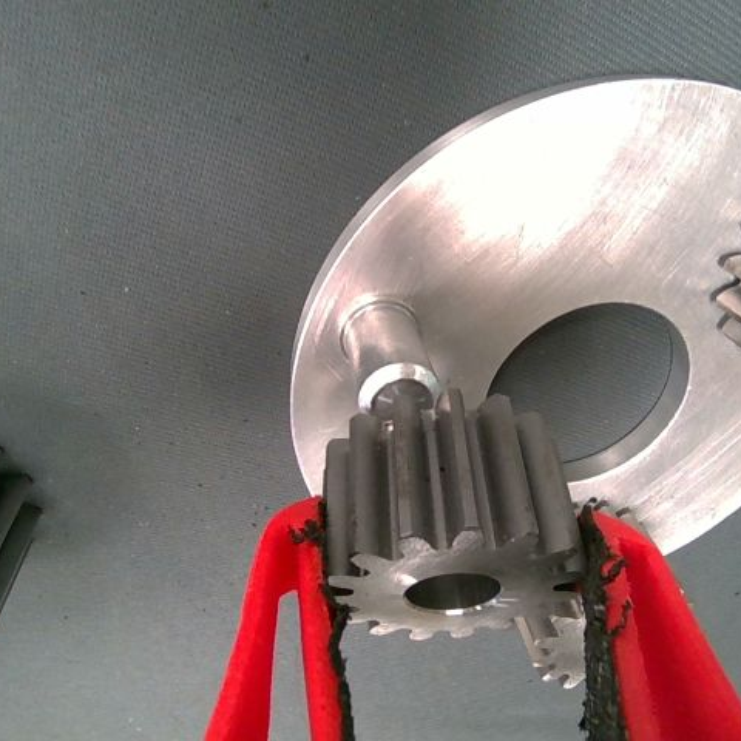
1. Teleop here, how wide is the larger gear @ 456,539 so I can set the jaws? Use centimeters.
about 3.5 cm
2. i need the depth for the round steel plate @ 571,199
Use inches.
about 4.5 in
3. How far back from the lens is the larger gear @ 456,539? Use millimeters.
about 79 mm
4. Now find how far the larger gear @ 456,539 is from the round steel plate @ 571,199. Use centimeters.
about 7.0 cm
